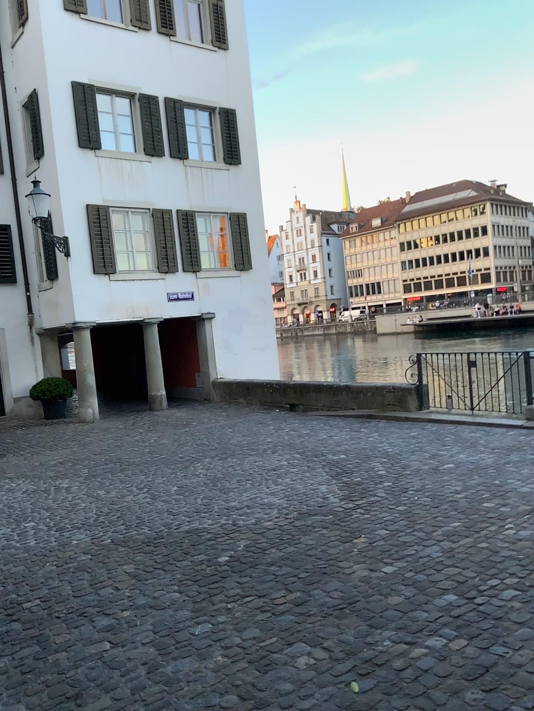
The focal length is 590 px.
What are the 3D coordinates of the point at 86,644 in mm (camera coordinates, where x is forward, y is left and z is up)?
(3064, 931, -1541)

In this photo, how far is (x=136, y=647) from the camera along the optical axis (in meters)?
2.98

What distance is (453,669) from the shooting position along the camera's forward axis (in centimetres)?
254

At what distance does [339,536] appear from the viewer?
14.1 ft

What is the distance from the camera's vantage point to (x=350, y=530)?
14.5ft

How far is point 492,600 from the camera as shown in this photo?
10.2 feet

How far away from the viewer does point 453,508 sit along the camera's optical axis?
4676 millimetres

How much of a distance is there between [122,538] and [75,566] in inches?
21.4

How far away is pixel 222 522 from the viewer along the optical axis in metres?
4.85

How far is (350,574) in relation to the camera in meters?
3.61

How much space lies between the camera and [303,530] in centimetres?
449

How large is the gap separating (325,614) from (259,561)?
91 centimetres

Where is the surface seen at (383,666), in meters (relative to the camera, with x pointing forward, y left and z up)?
(2.60, -0.52, -1.41)

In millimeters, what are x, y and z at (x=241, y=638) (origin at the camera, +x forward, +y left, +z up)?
(2955, 119, -1458)
